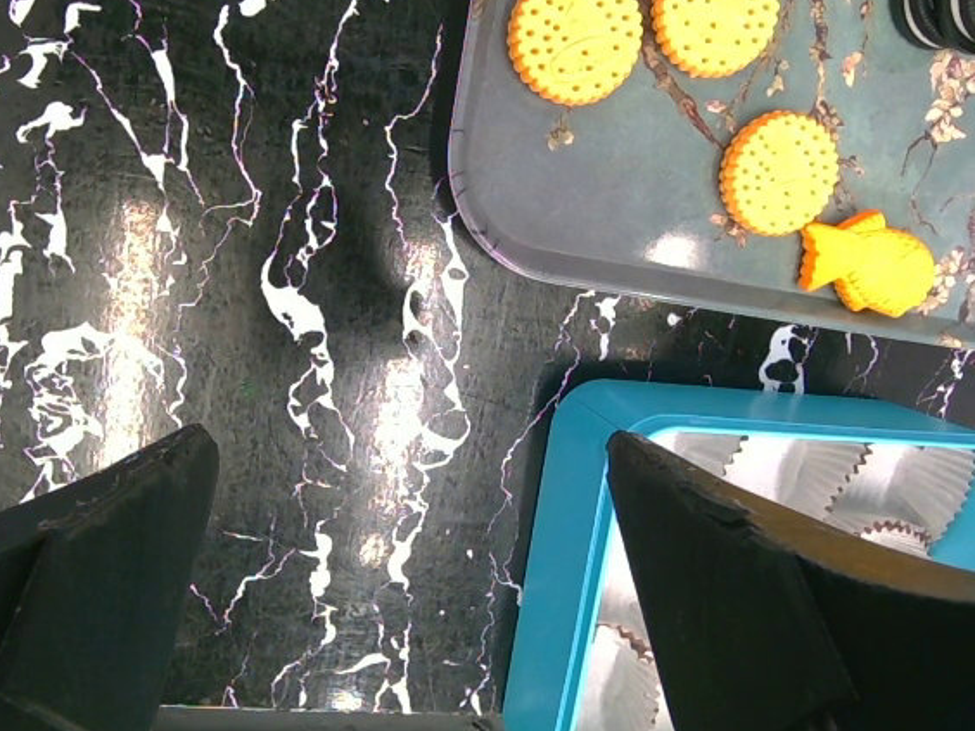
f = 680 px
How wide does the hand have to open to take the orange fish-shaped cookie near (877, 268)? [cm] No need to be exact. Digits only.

5

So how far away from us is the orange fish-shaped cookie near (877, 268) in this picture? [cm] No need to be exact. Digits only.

28

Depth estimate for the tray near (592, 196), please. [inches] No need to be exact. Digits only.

10

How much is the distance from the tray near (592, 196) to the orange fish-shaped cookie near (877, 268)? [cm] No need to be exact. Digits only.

13

